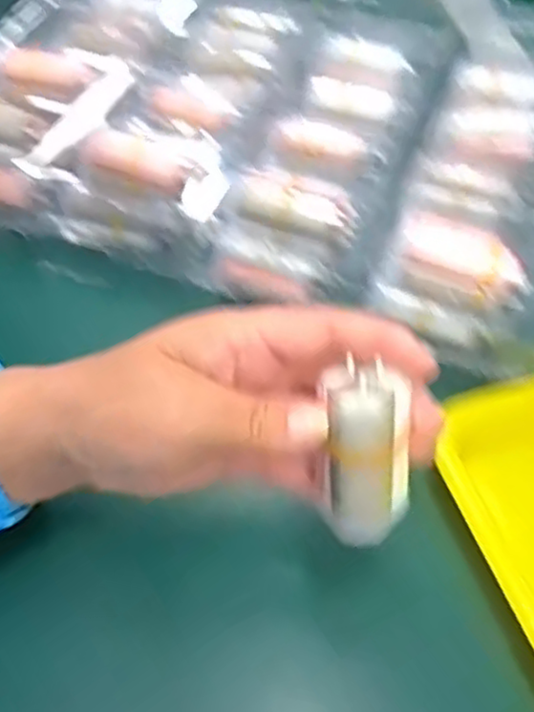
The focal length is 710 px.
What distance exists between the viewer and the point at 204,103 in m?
0.522

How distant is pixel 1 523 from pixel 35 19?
39.2 cm

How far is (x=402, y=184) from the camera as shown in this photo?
465 millimetres

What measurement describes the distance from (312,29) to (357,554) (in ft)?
1.355

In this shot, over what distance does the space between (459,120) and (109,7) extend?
0.297 meters

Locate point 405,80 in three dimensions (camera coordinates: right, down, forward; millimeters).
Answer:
(100, -200, 535)

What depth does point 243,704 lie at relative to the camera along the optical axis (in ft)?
1.259

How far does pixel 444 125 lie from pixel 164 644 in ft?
1.244

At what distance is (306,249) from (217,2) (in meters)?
0.278

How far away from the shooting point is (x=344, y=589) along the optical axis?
0.399 m

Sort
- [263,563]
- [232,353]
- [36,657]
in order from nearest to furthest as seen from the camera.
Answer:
1. [232,353]
2. [36,657]
3. [263,563]

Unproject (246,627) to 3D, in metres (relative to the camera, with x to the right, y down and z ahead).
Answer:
(-0.012, 0.156, 0.399)

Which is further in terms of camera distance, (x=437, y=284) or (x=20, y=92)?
(x=20, y=92)

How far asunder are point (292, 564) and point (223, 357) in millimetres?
185

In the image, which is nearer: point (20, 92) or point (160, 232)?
point (160, 232)

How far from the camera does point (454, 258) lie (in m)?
0.385

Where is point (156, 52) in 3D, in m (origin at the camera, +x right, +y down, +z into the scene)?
(-0.085, -0.231, 0.551)

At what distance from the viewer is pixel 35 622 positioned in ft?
1.210

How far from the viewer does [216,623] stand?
39.8 centimetres

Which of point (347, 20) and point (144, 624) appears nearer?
point (144, 624)

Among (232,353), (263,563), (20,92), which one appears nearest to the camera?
(232,353)

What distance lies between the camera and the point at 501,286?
376 mm

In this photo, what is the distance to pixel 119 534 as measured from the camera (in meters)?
0.389
